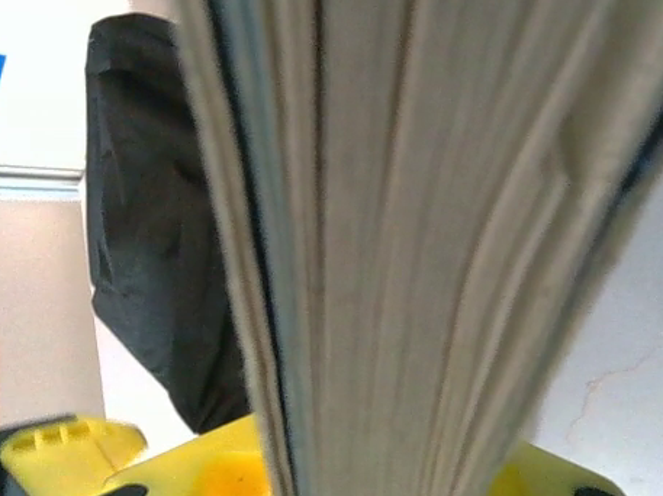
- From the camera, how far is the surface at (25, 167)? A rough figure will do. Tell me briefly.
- I'd estimate 86 centimetres.
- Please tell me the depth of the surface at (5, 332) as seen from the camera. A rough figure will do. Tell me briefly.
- The surface at (5, 332) sits about 80 centimetres away.
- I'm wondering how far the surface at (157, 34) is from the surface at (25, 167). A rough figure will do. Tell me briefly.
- 56 centimetres or so.
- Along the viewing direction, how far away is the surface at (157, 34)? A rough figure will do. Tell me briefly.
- That's 41 centimetres.
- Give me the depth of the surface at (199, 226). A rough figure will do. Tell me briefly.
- Estimated at 37 centimetres.
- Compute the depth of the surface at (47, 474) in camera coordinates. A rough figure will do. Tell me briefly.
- About 28 centimetres.
